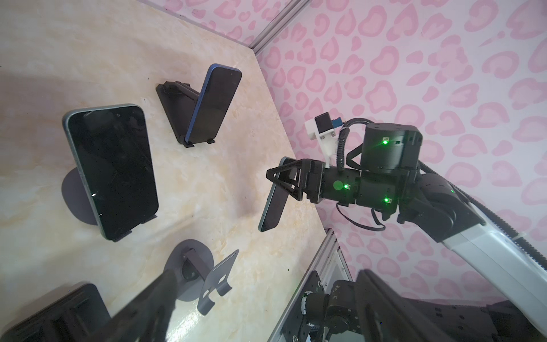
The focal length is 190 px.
I'm trying to tell which is farther from the camera, the small grey stand at (191, 262) or the round stand at (73, 190). Use a full sentence. Ranking the small grey stand at (191, 262) and the round stand at (73, 190) by depth, the farther comes out as the small grey stand.
Give me the longest visible dimension of the phone at (107, 134). Use a full sentence. Taking its longest dimension, the phone at (107, 134) measures about 144 mm.
Tell me how far into the scene the phone at (107, 134) sits, measured from the camera. Use a full sentence. The distance between the lens and the phone at (107, 134) is 195 mm.
